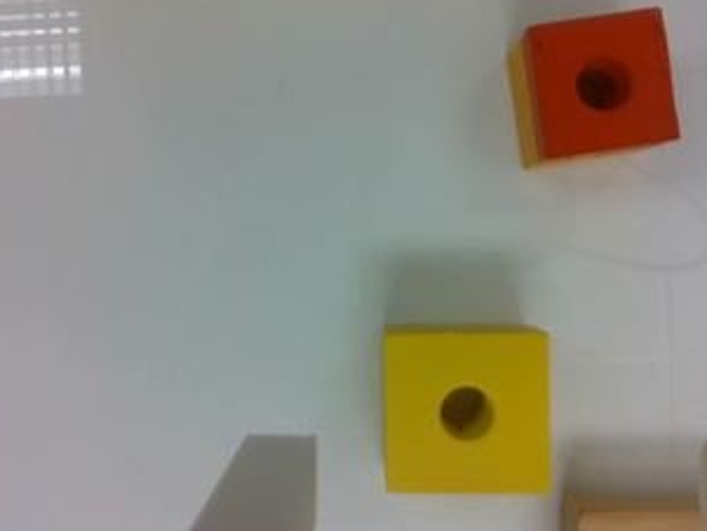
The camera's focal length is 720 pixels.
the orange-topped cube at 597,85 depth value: 9.0 inches
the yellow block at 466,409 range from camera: 9.4 inches
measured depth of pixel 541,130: 8.5 inches
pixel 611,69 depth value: 8.7 inches
